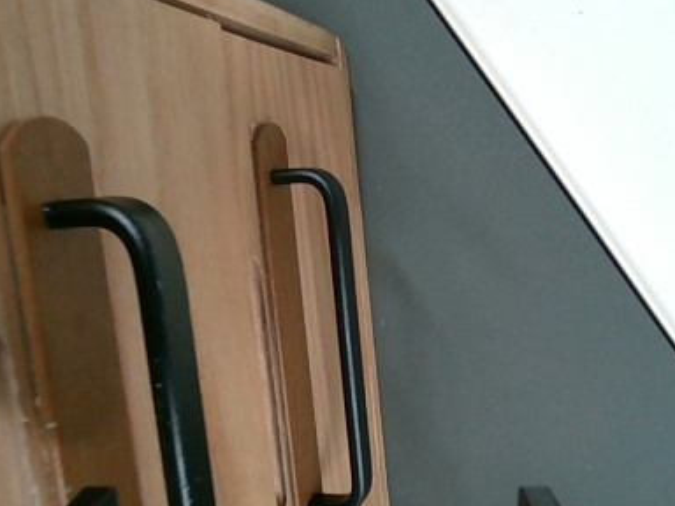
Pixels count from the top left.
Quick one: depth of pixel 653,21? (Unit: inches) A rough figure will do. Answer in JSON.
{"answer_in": 14}
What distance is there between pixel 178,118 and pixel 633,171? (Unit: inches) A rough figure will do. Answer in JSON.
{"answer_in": 10}
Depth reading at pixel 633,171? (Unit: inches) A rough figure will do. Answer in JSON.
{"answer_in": 15}
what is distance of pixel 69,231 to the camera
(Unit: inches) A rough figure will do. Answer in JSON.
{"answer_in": 7}
